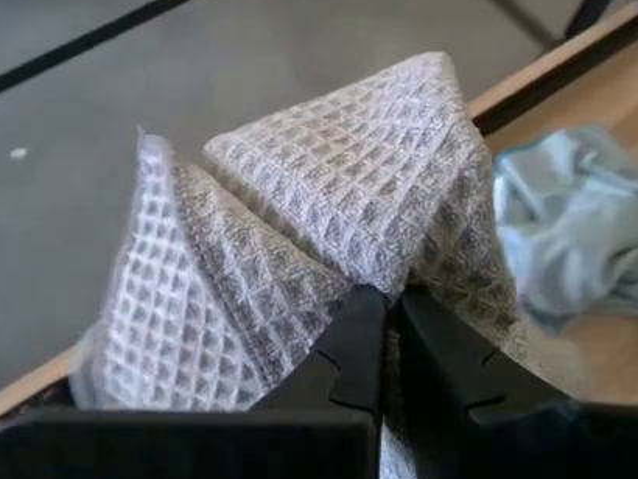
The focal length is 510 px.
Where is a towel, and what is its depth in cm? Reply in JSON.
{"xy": [599, 244], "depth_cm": 40.6}
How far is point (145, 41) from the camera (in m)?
1.69
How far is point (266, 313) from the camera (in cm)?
11.1
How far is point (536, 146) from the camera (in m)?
0.51
